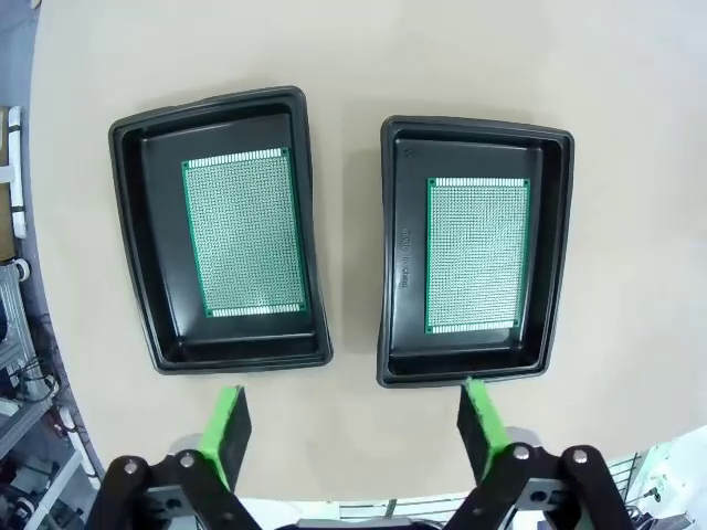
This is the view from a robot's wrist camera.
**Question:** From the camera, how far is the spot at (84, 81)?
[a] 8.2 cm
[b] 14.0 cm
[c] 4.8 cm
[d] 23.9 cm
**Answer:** [d] 23.9 cm

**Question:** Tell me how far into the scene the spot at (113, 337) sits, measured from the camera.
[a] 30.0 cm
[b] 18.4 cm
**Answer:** [a] 30.0 cm

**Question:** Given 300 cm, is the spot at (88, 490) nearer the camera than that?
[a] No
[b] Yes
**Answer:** [b] Yes

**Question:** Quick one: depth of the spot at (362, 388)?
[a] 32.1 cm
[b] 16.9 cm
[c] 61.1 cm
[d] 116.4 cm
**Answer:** [a] 32.1 cm

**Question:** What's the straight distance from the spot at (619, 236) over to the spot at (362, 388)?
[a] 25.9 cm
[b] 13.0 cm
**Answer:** [a] 25.9 cm

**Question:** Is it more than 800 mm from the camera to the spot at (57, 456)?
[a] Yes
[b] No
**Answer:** [a] Yes

